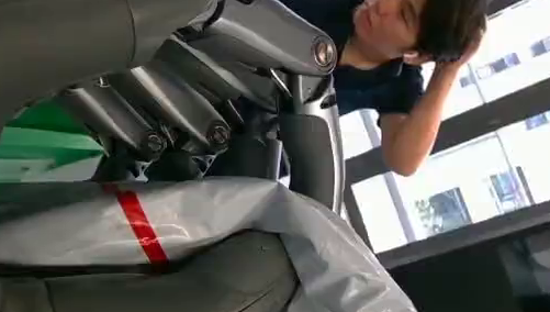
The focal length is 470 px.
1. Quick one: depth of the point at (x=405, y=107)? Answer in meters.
1.088m
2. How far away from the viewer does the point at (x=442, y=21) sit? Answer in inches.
35.4in
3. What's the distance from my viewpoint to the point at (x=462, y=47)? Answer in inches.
36.0in
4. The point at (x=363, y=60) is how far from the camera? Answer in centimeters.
104.6cm
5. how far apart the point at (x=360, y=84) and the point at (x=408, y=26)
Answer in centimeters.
19.6cm
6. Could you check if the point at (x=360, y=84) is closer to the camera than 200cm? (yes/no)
Yes
